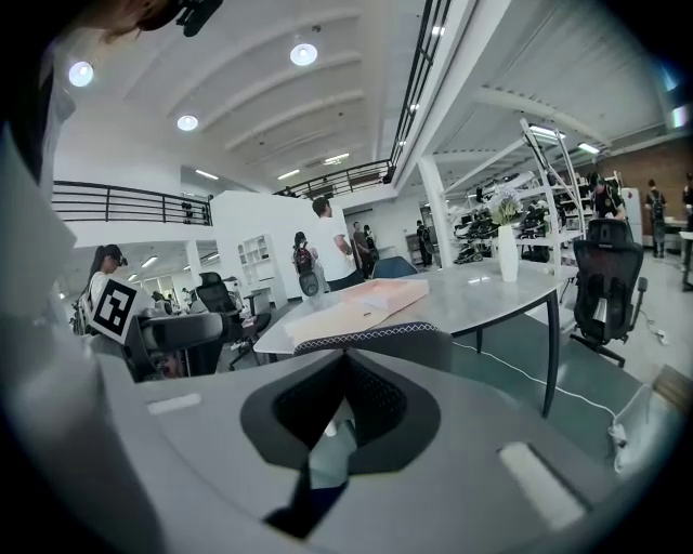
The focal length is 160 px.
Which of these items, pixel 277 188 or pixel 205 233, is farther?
pixel 277 188

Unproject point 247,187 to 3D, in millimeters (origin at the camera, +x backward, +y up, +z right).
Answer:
(-6493, 3838, -4643)

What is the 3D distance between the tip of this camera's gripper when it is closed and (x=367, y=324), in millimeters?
417

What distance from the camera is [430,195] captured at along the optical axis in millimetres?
2649

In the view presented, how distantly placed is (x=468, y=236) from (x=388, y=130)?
20.794 feet

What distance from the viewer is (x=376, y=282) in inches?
33.61

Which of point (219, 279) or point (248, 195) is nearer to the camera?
point (219, 279)

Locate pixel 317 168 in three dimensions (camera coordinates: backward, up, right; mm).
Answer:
(-7585, 5239, -1499)

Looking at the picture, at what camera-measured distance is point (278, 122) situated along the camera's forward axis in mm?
4531

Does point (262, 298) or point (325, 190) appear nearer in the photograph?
point (262, 298)

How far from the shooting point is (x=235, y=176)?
18.576 feet

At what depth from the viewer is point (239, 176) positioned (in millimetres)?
5884

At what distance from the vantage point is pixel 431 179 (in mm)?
2525

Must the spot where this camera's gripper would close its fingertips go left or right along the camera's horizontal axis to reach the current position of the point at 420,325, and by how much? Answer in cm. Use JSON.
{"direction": "right", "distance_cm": 13.7}

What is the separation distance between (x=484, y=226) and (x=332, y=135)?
723.7cm

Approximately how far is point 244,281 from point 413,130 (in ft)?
17.370

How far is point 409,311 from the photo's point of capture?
1.714ft

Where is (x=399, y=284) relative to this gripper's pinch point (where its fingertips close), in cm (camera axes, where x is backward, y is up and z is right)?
(-60.9, -1.1, 24.1)

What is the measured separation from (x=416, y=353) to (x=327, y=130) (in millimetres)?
8052

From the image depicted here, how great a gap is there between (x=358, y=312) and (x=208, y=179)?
838.7cm

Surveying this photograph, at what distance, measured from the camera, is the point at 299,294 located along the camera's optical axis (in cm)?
421.6

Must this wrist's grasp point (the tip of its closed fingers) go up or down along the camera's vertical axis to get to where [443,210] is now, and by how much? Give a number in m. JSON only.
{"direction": "up", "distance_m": 1.101}

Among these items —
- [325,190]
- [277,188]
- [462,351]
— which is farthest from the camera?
[277,188]

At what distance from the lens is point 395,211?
5511 millimetres

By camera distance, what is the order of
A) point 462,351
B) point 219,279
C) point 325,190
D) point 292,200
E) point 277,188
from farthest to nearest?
point 277,188
point 325,190
point 292,200
point 219,279
point 462,351

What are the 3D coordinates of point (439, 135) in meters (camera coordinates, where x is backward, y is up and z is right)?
(-1.849, 2.012, 1.380)

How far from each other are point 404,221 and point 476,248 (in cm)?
359.9
